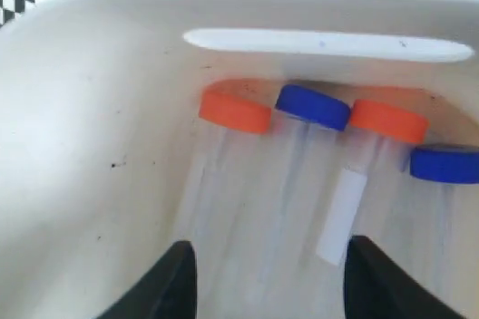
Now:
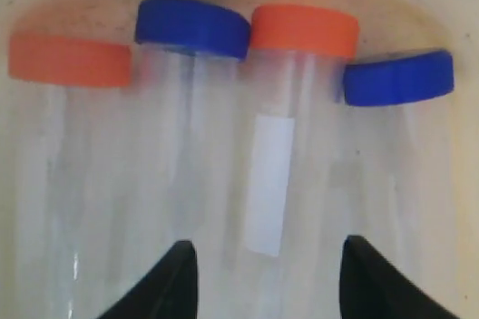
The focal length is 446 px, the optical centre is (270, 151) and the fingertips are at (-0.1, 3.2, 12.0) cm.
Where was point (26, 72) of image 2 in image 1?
[207, 115]
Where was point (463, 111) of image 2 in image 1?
out of view
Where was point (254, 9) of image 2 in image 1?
[354, 101]
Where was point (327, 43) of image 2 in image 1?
[401, 132]
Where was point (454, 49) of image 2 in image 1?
out of view
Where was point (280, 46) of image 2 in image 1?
[367, 128]
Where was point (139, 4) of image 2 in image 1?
[282, 87]
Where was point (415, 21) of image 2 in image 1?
[472, 126]
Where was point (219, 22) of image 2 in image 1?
[329, 107]
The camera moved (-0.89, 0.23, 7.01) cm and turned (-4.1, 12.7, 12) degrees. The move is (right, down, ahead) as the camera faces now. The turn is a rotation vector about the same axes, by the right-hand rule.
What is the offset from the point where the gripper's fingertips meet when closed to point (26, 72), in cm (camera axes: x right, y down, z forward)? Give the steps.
Match in image 1: (207, 115)
Lens distortion: small
Corrected for the turn = (207, 115) rotated by (4.1, -12.7, -12) degrees = (91, 105)
Parallax in x = 91 - 26 = 65 px
Pixels from centre = 91 - 270 = -179 px
Depth = (focal length × move right - pixels from centre × move ahead) / parallax = (446 × (-0.89) - (-179) × 7.01) / 65 = (-396.94 - (-1254.79)) / 65 = 857.85 / 65 = 13.2 cm
Right of the camera = (x - centre x) × depth / focal length = (26 - 270) × 13.2 / 446 = -7.2 cm
Down from the camera = (y - centre y) × depth / focal length = (72 - 151) × 13.2 / 446 = -2.3 cm
From the fingertips = (right, down, depth) - fingertips = (-7.2, -2.3, 13.2) - (-0.1, 3.2, 12.0) = (-7.1, -5.5, 1.2) cm
Between the fingers? no
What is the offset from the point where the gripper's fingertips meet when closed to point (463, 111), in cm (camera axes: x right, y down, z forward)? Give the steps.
Match in image 1: out of view, so can't triangulate
Estimated depth ≈ 15.3 cm
Right of the camera = (x - centre x) × depth / focal length = (463 - 270) × 15.3 / 446 = 6.6 cm
Down from the camera = (y - centre y) × depth / focal length = (111 - 151) × 15.3 / 446 = -1.4 cm
From the fingertips = (right, down, depth) - fingertips = (6.6, -1.4, 15.3) - (-0.1, 3.2, 12.0) = (6.7, -4.6, 3.3) cm
Between the fingers? no
